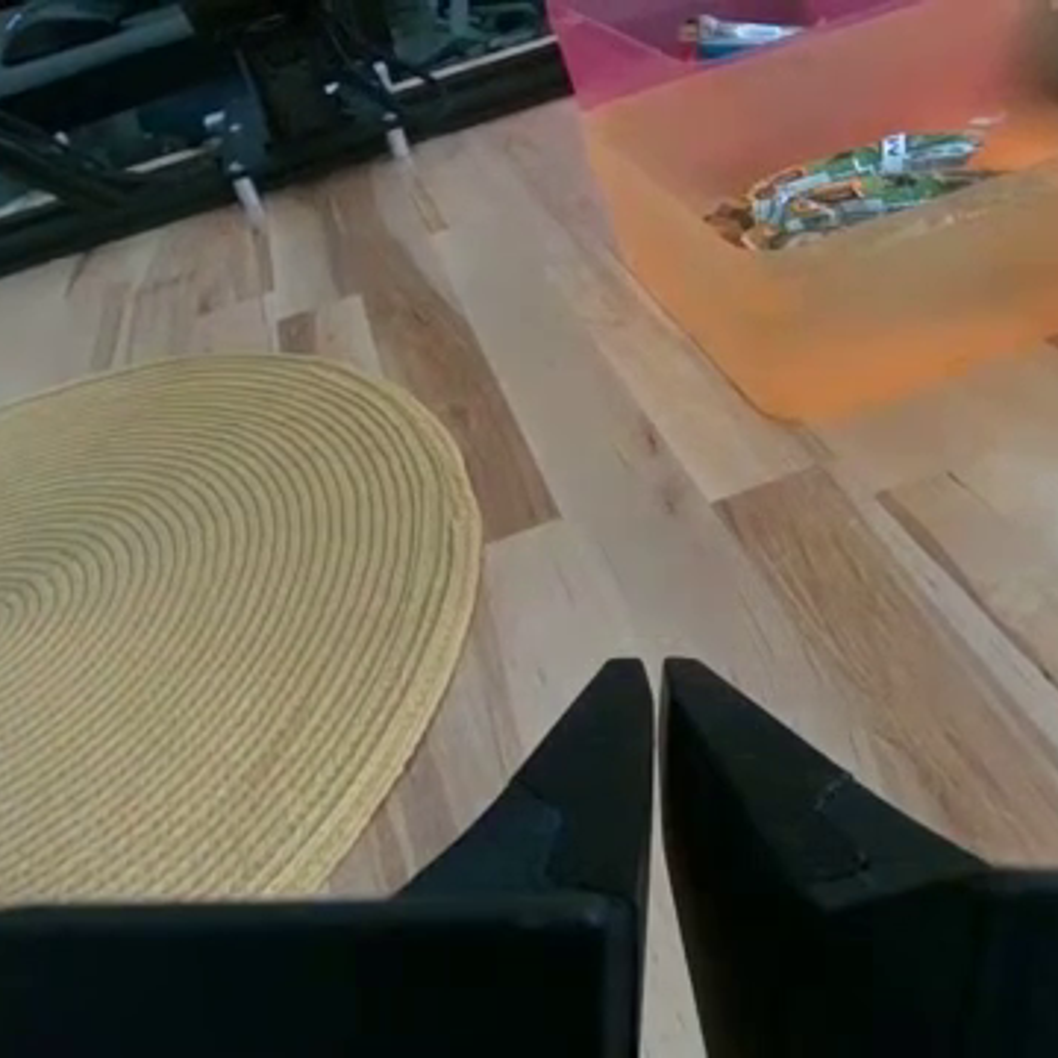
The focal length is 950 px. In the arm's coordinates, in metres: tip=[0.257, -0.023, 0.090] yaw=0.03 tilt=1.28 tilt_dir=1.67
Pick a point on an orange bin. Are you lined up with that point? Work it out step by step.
Orange bin: at (841, 321)
Spot straight below the gripper: below the image
Gap right in the image ~ 0.065 m
Gap up in the image ~ 0.191 m
Image right, in the arm's axes = (cos(yaw), sin(yaw)) = (cos(0.03), sin(0.03)) = (1.000, 0.030)
Image up, in the arm's axes = (-sin(yaw), cos(yaw)) = (-0.030, 1.000)
Move = gap right * image right + gap up * image up = 0.065 * (1.000, 0.030) + 0.191 * (-0.030, 1.000) = (0.059, 0.193) m
New position = tip + move = (0.257, -0.023) + (0.059, 0.193) = (0.316, 0.170) m
Distance to move = sqrt(0.059**2 + 0.193**2) = 0.202 m
Lined up (within 0.02 m)? 0.202 >= 0.02, so no
